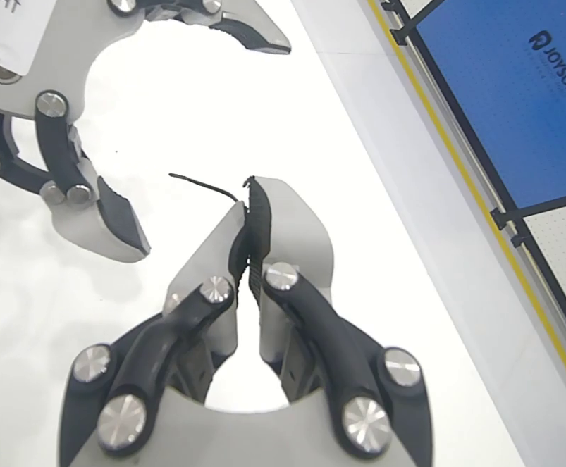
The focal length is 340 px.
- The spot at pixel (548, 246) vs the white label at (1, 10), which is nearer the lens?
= white label at (1, 10)
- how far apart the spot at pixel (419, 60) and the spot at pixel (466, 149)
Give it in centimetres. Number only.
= 66.3
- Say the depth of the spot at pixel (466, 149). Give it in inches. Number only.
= 82.8
